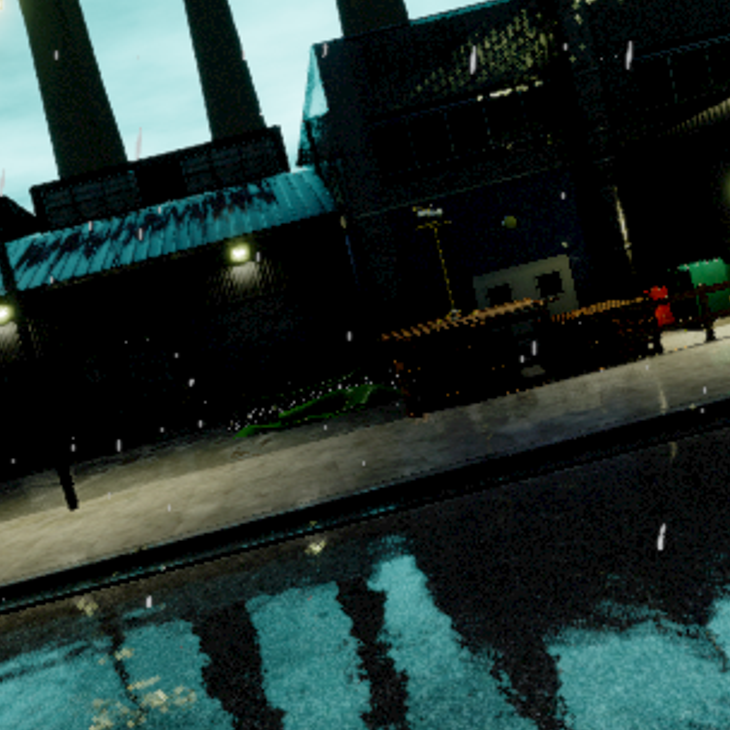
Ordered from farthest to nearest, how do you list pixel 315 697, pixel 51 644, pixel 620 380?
pixel 620 380 → pixel 51 644 → pixel 315 697

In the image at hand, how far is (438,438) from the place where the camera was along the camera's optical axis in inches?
520

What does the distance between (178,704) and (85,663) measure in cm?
183

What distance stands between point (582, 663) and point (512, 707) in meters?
0.67

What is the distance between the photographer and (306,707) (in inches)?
224

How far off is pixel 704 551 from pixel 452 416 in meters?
8.15

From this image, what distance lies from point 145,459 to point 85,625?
12.1 metres

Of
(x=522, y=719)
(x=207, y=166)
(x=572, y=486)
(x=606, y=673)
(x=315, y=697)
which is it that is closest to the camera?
(x=522, y=719)

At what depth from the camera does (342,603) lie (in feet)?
24.8

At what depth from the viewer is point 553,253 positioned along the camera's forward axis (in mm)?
23660

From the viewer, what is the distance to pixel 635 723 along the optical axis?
15.4 feet

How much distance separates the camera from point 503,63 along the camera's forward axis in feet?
76.0

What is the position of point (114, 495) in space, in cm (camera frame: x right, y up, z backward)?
(-512, -267, -1513)

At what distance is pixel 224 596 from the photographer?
852 cm

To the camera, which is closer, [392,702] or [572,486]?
[392,702]

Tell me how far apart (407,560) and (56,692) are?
148 inches

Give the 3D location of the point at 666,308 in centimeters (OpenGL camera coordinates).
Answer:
(783, 144, -2101)

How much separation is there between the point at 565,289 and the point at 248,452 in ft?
38.1

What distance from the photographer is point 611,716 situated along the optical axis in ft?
15.8

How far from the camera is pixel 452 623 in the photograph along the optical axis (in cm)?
659

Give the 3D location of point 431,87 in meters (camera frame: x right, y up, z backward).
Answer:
(1.83, 8.08, -22.97)

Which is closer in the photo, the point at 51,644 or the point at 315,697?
the point at 315,697

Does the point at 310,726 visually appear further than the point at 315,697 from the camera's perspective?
No
